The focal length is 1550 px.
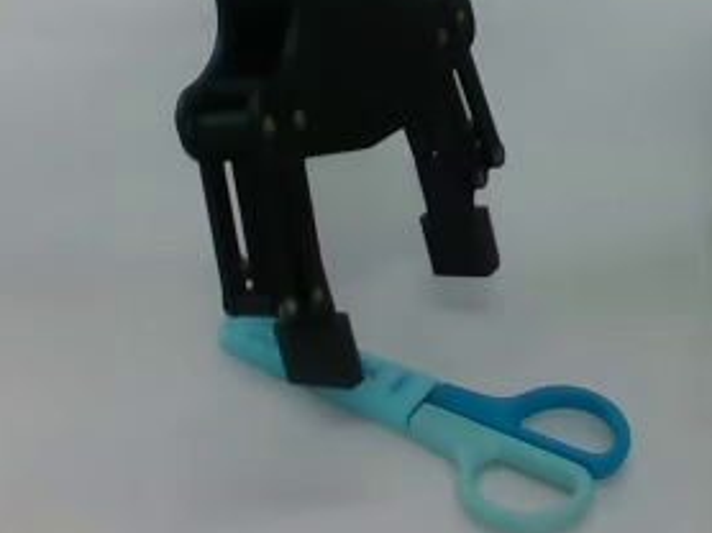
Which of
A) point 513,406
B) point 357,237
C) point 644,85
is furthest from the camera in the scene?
point 644,85

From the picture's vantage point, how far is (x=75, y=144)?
534 mm

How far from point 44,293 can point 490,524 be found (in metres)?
0.16

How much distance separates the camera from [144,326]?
0.45 metres

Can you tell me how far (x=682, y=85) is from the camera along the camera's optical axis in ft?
1.83

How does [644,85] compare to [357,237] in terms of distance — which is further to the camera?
[644,85]

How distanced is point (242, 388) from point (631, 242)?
0.13 metres

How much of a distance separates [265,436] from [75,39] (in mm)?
238

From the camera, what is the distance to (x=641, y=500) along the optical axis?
15.44 inches

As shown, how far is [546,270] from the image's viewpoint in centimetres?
47.0

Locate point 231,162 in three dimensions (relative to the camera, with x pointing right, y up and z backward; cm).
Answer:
(-2.9, 2.4, -35.9)

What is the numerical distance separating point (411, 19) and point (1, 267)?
0.17 m

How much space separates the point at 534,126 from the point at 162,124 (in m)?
0.13

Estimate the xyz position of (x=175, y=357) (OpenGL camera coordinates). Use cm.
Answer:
(-5.0, -2.5, -44.2)

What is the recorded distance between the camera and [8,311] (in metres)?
0.46

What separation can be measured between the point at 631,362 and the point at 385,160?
0.13 m

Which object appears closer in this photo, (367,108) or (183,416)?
(367,108)

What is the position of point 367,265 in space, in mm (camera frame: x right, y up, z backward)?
(3, 0, -475)

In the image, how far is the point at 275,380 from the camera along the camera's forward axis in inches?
17.04

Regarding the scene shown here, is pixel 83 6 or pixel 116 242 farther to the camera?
pixel 83 6

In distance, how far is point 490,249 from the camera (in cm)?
43.5

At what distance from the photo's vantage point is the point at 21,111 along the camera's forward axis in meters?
0.55

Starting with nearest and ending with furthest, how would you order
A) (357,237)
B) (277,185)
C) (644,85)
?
1. (277,185)
2. (357,237)
3. (644,85)
